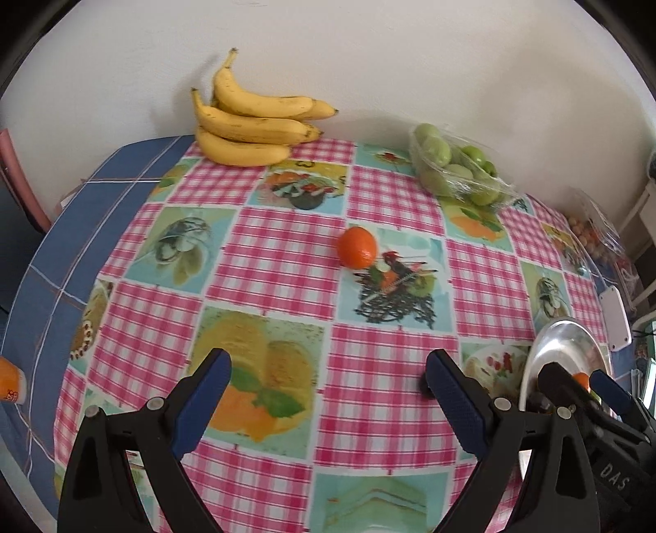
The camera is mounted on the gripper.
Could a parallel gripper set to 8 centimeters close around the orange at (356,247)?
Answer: yes
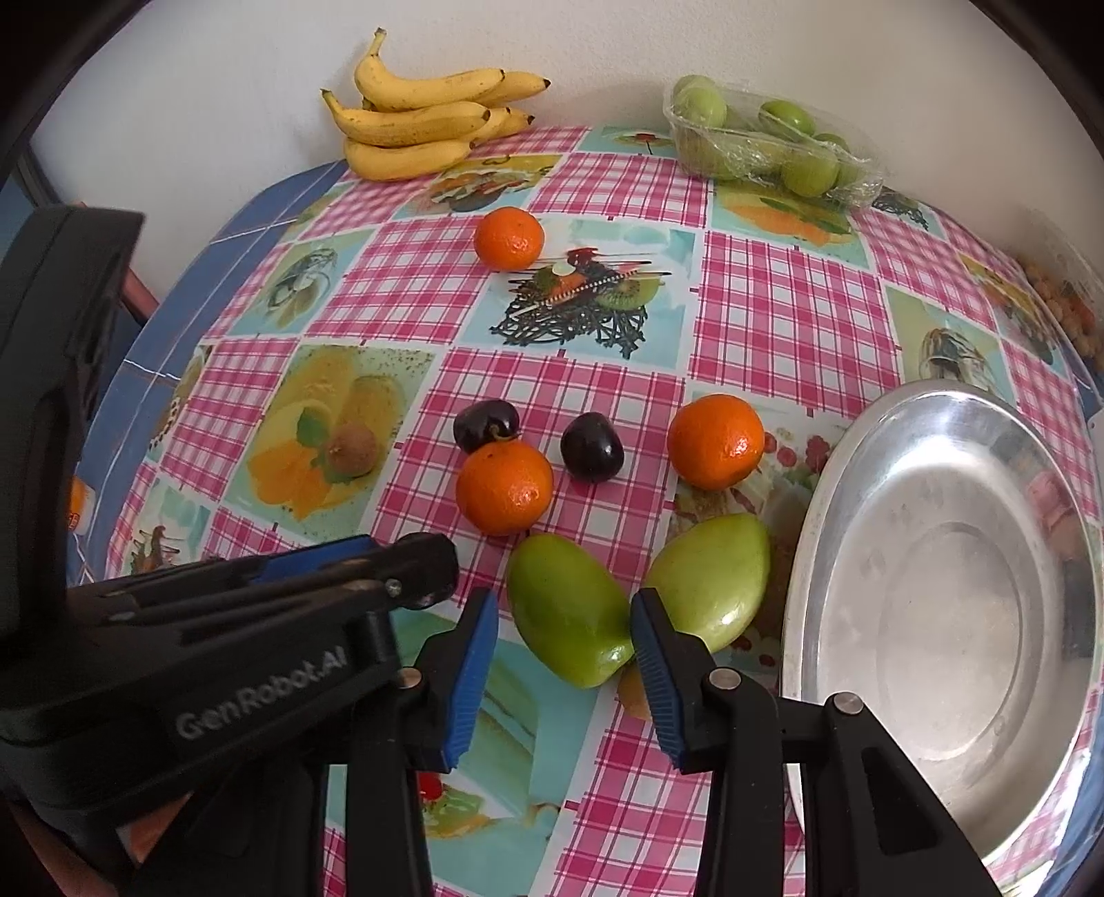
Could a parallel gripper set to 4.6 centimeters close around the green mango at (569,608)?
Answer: yes
